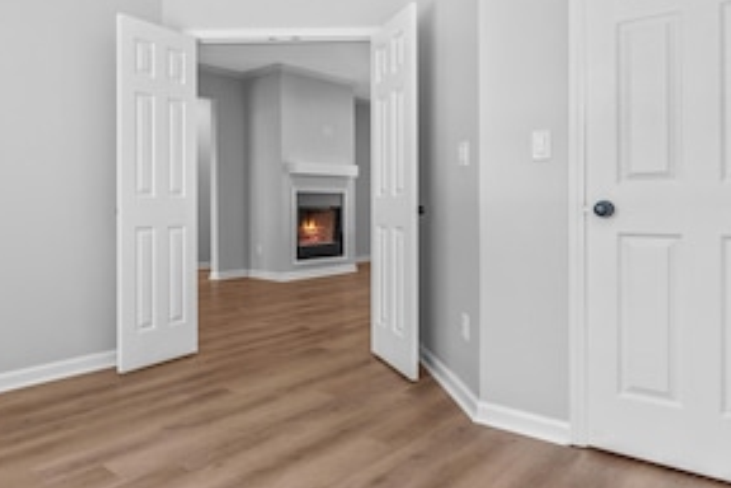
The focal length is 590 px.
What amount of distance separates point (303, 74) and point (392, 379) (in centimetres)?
515

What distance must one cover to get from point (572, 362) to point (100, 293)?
8.06 ft

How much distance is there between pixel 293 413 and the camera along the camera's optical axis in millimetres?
2733

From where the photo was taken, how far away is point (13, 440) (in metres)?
2.23

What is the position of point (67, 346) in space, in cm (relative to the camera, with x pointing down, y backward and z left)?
(58, -310, 171)

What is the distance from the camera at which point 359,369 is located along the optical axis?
347 centimetres

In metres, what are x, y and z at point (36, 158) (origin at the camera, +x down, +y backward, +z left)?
(-0.47, -2.90, 1.82)

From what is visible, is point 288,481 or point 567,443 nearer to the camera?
point 288,481

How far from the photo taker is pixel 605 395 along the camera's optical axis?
250 cm

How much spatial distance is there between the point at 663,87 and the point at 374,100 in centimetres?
184

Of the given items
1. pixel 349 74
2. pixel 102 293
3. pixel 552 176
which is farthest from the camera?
pixel 349 74

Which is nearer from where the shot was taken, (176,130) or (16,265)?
(16,265)

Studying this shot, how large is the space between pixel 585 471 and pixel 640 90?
1.38 metres

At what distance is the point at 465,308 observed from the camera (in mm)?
2998

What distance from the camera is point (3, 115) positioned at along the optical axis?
2727 mm

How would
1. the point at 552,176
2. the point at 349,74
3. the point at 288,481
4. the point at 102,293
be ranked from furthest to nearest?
1. the point at 349,74
2. the point at 102,293
3. the point at 552,176
4. the point at 288,481

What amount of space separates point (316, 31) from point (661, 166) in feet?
7.27

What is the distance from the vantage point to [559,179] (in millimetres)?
2533

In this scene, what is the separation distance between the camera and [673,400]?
94.0 inches

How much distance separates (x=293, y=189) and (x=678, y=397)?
18.3 ft

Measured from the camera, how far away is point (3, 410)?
99.9 inches

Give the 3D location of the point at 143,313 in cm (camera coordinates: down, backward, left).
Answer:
(41, -332, 134)

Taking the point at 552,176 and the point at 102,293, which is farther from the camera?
the point at 102,293
